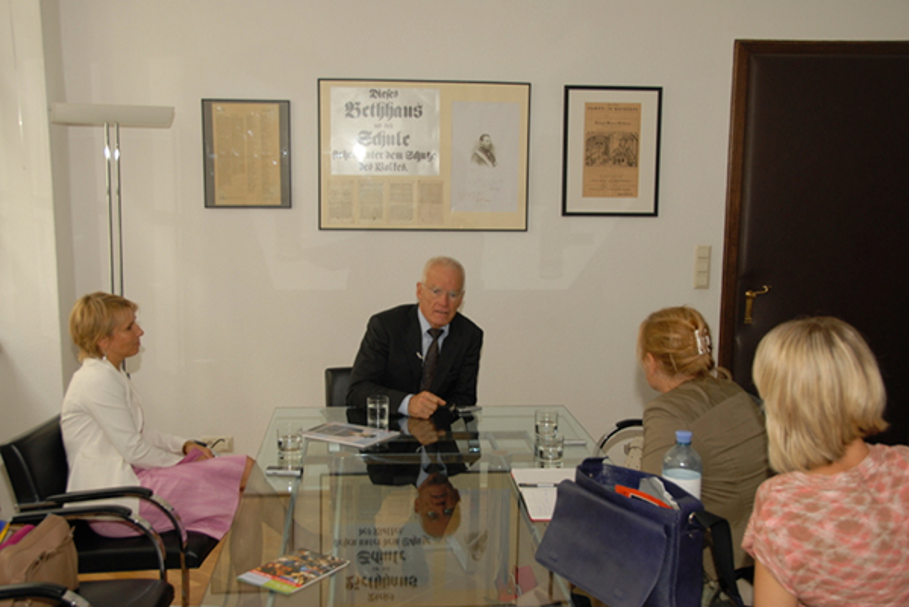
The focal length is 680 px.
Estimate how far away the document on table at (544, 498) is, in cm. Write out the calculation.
Edges: (511, 474), (575, 474)
True size: about 17.4 cm
Size in the image = 575 - 511 = 64 px
Distance from the camera = focal length * true size / size in the image = 680 * 17.4 / 64 = 184.9 cm
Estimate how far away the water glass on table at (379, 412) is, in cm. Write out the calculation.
Edges: (377, 395), (377, 428)
True size: about 12.0 cm
Size in the image = 428 - 395 = 33 px
Distance from the camera = focal length * true size / size in the image = 680 * 12.0 / 33 = 247.3 cm
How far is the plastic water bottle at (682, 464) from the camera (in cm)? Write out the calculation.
Edges: (690, 431), (687, 492)
True size: about 13.7 cm
Size in the image = sqrt((690 - 687)^2 + (492 - 431)^2) = 61 px
Distance from the camera = focal length * true size / size in the image = 680 * 13.7 / 61 = 152.7 cm
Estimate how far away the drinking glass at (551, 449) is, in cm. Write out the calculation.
Edges: (535, 447), (563, 447)
True size: about 9.0 cm
Size in the image = 563 - 535 = 28 px
Distance from the camera = focal length * true size / size in the image = 680 * 9.0 / 28 = 218.6 cm
